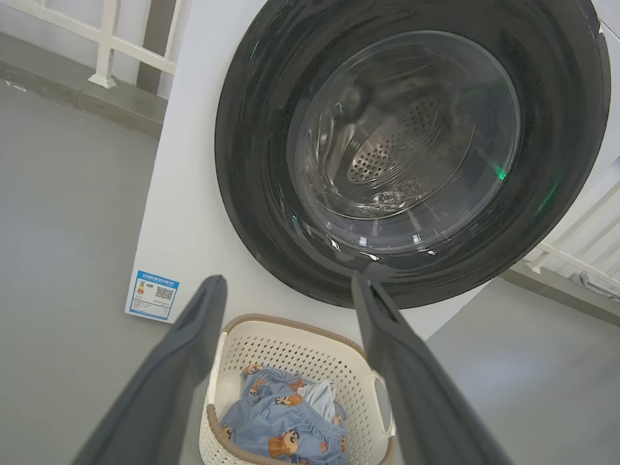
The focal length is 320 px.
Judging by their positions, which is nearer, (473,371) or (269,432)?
(269,432)

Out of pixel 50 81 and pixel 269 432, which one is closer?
pixel 269 432

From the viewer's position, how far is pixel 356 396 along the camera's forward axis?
1.799 ft

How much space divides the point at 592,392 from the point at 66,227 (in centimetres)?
165.7

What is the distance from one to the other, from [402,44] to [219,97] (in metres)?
0.202

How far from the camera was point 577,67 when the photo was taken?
33.3cm

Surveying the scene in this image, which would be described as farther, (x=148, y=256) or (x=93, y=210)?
(x=93, y=210)

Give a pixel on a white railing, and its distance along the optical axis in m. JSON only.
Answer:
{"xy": [609, 219], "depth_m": 1.475}

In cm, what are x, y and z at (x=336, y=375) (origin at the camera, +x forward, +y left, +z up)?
(58.4, -4.8, -25.8)

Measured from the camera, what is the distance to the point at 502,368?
975mm

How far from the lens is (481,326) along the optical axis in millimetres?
1115

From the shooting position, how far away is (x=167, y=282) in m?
0.488

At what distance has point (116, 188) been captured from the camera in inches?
30.46

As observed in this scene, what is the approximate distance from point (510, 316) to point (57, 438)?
1429 millimetres

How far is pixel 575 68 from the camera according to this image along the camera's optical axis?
0.334 metres

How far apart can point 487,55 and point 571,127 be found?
12.9 cm

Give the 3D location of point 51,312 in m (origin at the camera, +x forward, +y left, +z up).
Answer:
(0.484, 0.408, -0.128)

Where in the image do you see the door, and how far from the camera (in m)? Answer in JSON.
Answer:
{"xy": [259, 161], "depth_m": 0.366}

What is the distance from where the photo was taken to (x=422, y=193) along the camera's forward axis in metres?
0.486
